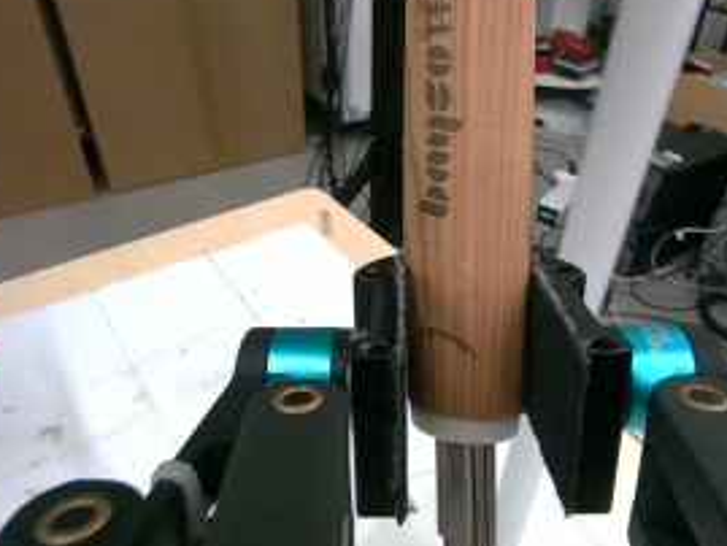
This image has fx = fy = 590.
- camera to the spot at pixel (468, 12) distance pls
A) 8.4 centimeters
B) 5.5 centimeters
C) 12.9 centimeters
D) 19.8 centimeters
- A
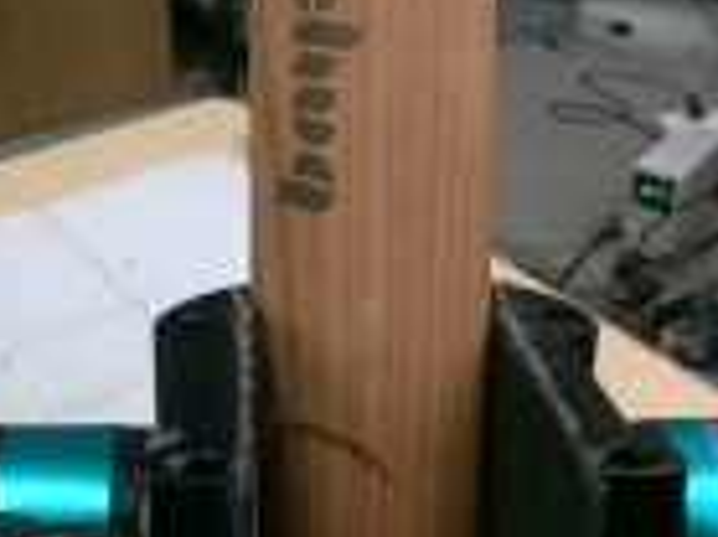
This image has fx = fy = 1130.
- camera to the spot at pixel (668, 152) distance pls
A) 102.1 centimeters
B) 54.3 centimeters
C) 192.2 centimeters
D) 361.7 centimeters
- C
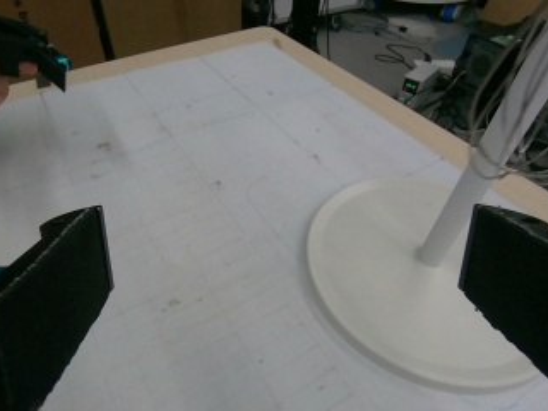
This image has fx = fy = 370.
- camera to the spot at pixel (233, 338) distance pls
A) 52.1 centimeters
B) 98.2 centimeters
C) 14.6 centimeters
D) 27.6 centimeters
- D
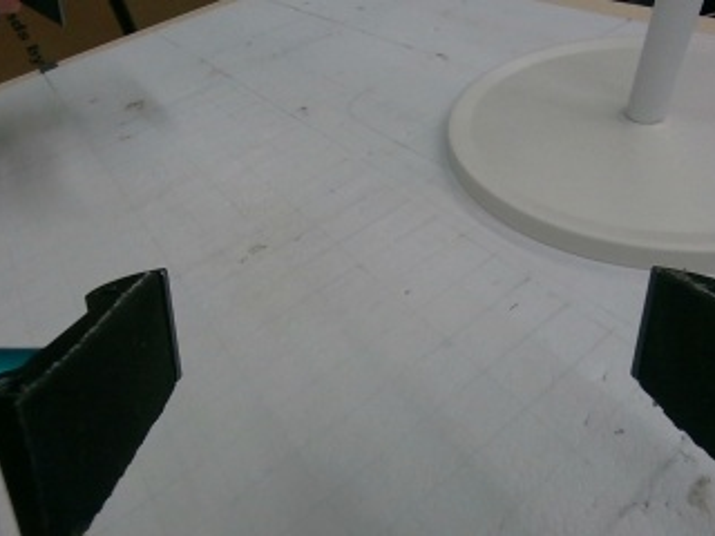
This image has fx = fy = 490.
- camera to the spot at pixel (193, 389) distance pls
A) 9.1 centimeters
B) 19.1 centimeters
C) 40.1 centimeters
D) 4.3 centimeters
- B
